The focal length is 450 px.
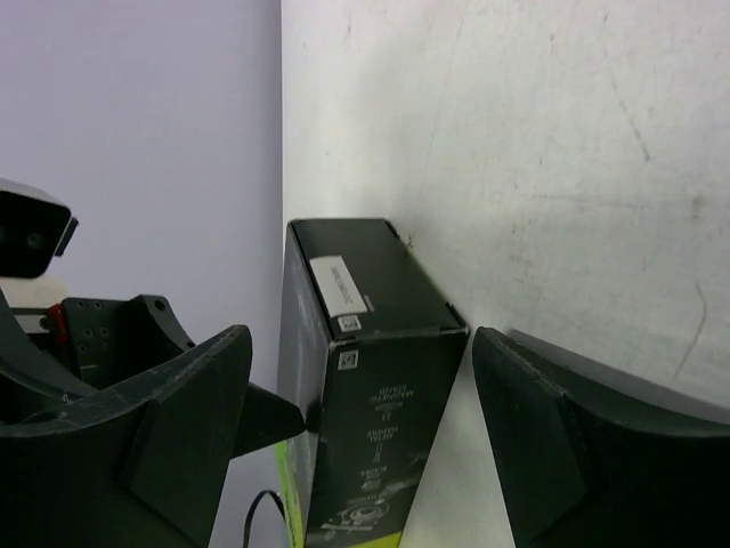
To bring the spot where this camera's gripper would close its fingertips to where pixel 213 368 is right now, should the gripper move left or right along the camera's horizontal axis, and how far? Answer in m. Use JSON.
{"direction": "left", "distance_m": 0.035}

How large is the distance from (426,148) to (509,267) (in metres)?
0.08

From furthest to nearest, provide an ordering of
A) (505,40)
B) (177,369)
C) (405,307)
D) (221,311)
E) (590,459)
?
(221,311) → (405,307) → (505,40) → (177,369) → (590,459)

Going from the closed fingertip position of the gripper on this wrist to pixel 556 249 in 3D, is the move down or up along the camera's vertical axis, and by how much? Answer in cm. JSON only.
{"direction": "up", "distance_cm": 2.5}

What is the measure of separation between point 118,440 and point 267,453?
2.347 ft

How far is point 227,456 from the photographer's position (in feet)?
0.41

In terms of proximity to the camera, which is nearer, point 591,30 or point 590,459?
point 590,459

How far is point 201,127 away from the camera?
23.35 inches

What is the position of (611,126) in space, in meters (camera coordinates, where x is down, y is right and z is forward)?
(-0.034, 0.058, 0.103)

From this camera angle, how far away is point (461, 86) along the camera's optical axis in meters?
0.17

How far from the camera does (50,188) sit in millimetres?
550

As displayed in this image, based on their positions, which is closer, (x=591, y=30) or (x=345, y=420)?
(x=591, y=30)

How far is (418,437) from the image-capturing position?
0.20 m

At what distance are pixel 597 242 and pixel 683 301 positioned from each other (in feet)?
0.08

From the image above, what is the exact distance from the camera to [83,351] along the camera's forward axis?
217 millimetres

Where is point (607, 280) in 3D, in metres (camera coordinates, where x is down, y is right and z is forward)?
(0.002, 0.058, 0.107)

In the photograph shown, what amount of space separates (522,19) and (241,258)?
22.19 inches

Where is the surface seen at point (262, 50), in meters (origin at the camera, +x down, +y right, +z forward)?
(-0.298, -0.134, 0.599)

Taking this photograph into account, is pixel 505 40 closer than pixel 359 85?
Yes

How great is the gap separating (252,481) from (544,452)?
2.418ft

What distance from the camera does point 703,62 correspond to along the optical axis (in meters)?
0.08

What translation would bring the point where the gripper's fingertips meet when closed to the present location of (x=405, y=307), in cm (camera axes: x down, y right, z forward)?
(-0.5, 2.0, 2.6)

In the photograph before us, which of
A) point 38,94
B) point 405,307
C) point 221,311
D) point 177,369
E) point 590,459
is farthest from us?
point 221,311

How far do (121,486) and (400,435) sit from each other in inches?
5.45

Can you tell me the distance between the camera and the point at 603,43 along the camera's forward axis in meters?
0.10

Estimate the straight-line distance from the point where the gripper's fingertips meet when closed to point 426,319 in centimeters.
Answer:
3.4

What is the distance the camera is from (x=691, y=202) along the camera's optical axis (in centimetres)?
8.7
